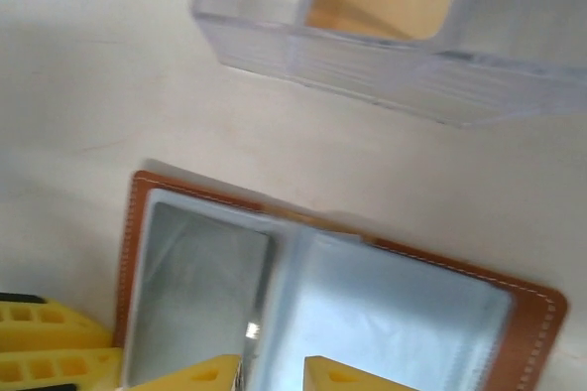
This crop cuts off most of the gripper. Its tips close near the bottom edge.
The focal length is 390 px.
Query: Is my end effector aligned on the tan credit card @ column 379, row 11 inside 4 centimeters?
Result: no
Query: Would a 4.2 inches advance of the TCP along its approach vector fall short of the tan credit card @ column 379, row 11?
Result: no
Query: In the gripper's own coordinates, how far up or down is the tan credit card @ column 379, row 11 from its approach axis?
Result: 8.1 centimeters up
